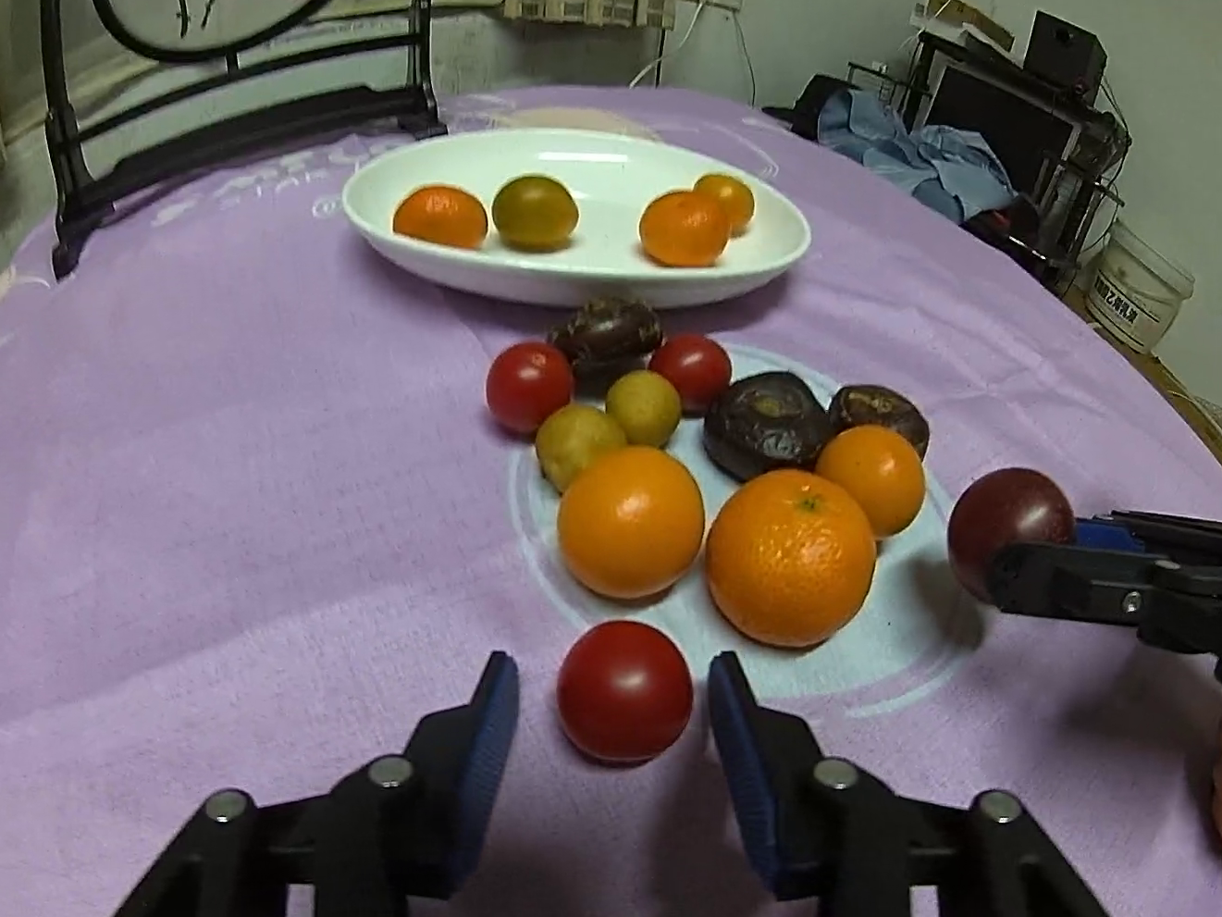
(1) From this photo, how wide is the red tomato? Round it. Spell it out.
Solution: three centimetres
(2) Can you see whether the red tomato or the white oval dish is farther from the camera?
Solution: the white oval dish
